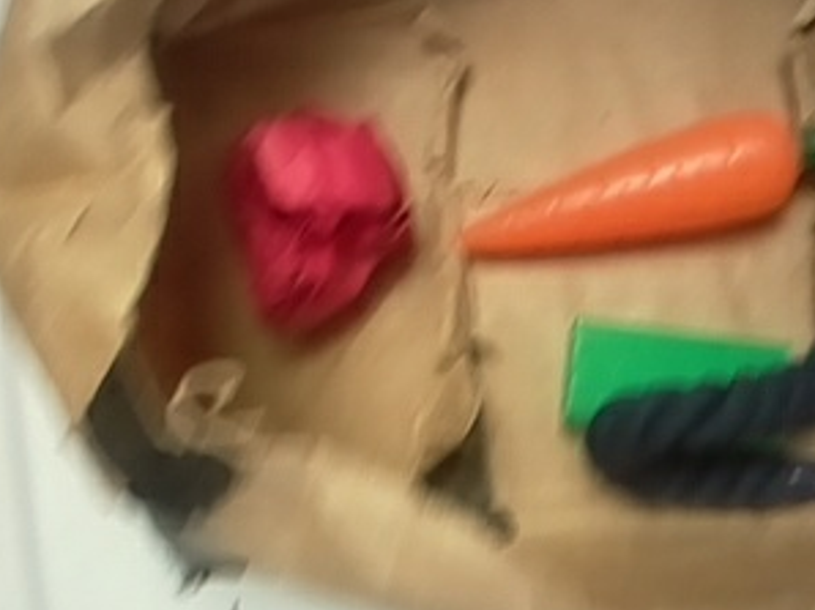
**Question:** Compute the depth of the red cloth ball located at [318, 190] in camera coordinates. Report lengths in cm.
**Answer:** 22.2cm.

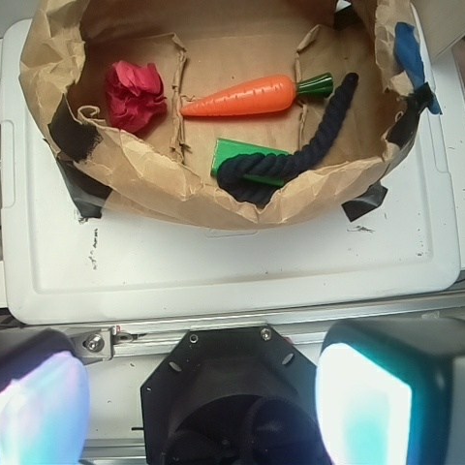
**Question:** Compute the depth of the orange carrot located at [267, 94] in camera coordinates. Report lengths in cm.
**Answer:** 26.3cm.

